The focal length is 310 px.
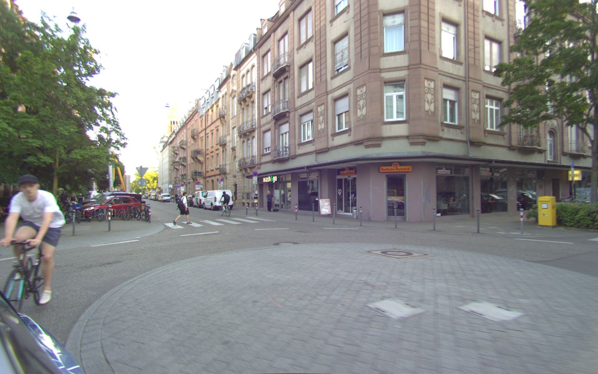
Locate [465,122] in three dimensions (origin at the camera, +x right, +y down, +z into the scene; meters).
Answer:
(9.64, -3.47, 17.46)

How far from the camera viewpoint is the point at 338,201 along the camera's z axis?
788 inches

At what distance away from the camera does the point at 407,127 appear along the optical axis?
1584 cm

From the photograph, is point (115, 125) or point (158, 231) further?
point (115, 125)

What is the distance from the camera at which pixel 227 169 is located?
38469 millimetres

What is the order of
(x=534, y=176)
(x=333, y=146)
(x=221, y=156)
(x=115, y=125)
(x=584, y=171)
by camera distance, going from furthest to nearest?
(x=221, y=156), (x=584, y=171), (x=534, y=176), (x=333, y=146), (x=115, y=125)

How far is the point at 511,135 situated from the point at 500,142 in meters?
1.27

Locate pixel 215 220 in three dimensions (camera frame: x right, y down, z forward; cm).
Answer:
(-511, 219, 2028)

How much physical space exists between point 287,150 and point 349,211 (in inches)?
309

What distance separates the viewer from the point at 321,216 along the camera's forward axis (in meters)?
19.9

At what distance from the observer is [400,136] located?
625 inches

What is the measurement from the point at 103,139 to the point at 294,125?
41.5 feet

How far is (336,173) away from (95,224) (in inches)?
558

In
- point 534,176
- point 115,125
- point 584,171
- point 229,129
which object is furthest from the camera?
point 229,129

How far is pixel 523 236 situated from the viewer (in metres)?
11.3

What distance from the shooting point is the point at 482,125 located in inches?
706

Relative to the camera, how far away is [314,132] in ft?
69.8

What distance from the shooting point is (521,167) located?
1962cm

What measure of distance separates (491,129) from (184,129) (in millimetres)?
58962

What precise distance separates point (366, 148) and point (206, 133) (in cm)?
3726

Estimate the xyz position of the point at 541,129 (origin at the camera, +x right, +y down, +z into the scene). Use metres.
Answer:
(16.88, -3.74, 21.25)

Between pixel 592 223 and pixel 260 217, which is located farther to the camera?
pixel 260 217

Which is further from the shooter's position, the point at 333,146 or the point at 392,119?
the point at 333,146
